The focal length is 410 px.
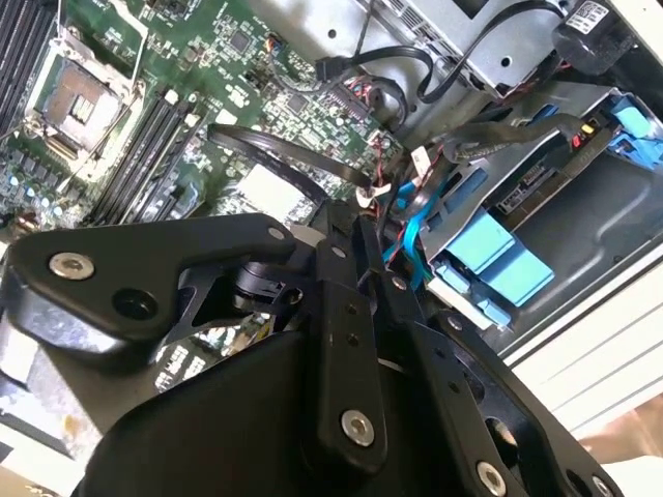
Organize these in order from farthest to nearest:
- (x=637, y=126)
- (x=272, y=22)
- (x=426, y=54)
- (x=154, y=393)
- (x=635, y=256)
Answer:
(x=272, y=22)
(x=426, y=54)
(x=635, y=256)
(x=637, y=126)
(x=154, y=393)

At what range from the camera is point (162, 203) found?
0.34 metres

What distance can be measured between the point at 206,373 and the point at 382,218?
0.680ft

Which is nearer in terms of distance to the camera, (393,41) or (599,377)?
(393,41)

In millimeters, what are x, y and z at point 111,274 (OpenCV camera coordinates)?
(-38, 5, 70)

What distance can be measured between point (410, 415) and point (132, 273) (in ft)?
0.19

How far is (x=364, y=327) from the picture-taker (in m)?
0.09

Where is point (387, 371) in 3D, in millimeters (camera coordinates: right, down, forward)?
(13, 27, 90)

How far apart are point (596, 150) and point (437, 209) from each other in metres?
0.09

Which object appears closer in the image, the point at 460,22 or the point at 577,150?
the point at 577,150

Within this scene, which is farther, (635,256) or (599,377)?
(599,377)

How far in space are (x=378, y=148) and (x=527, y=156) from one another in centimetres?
14.0

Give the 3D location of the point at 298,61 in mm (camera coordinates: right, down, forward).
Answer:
(-23, -137, 300)

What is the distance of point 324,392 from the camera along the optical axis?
6.7cm

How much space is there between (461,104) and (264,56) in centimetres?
15.3

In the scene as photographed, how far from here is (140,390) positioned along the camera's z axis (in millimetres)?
67

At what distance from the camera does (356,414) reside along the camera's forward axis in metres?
0.07

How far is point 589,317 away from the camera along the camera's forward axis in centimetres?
39.0

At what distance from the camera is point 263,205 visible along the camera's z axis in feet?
1.11

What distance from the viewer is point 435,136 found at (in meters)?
0.32

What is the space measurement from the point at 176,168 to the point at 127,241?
28.0 cm

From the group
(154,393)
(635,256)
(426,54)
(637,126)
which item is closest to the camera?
(154,393)

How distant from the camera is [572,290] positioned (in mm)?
213
